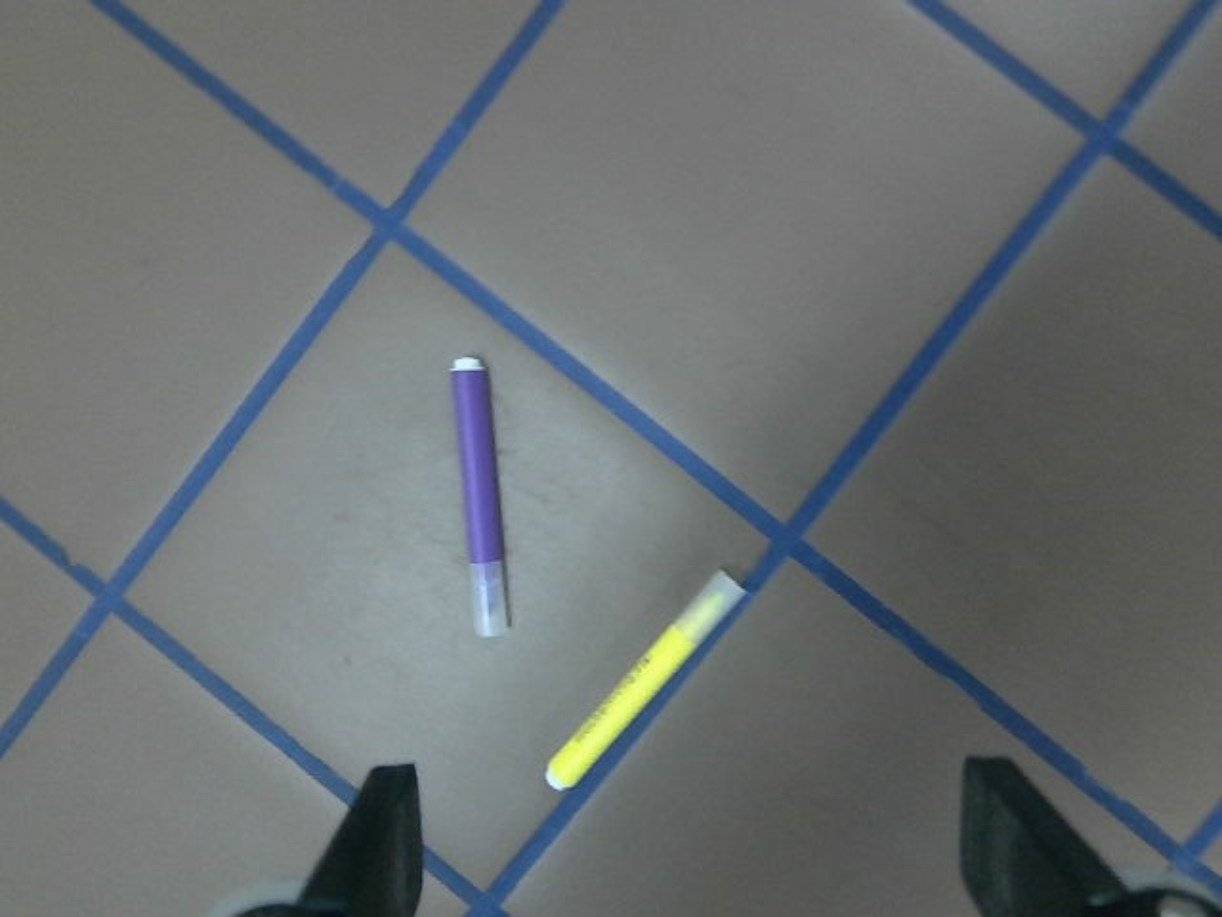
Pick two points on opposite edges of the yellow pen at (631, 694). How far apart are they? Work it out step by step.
Real span ≈ 13.2 cm
Opposite edges: (550, 785), (732, 582)
Apparent span = √((732 - 550)² + (785 - 582)²) = 273 px
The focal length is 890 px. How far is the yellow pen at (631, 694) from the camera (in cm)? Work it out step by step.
Depth = focal length · real span / apparent span = 890 · 13.2 / 273 = 43.0 cm
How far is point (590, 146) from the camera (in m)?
0.424
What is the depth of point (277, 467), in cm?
44.0
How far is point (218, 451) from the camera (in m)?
0.441
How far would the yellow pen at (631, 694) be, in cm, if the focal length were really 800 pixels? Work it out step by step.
Depth = focal length · real span / apparent span = 800 · 13.2 / 273 = 38.7 cm
